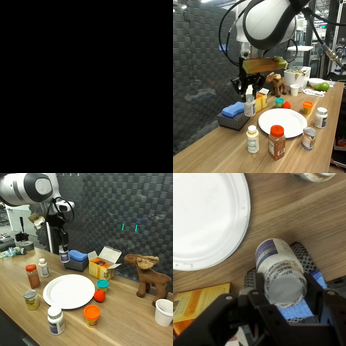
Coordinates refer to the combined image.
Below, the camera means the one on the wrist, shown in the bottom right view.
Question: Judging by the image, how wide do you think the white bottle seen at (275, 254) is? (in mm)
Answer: 38 millimetres

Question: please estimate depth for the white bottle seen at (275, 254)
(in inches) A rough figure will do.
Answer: Roughly 7 inches from the viewpoint.

